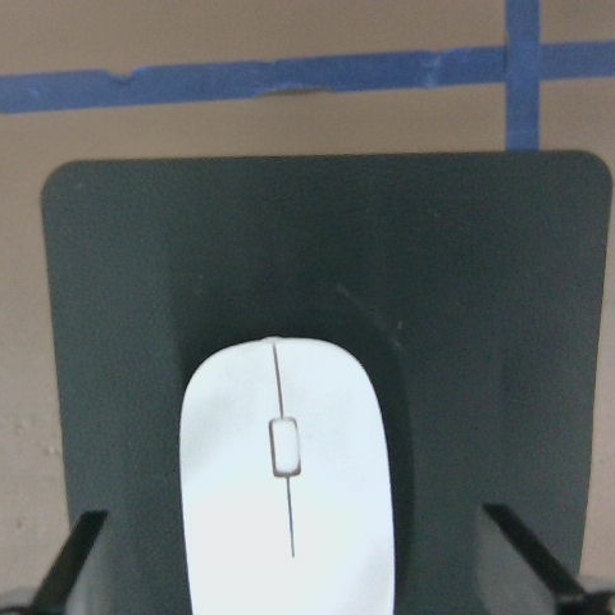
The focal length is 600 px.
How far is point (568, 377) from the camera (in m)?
0.184
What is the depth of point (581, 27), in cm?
16.6
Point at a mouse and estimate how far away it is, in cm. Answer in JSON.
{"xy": [287, 483], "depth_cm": 16.2}
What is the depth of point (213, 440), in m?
0.162
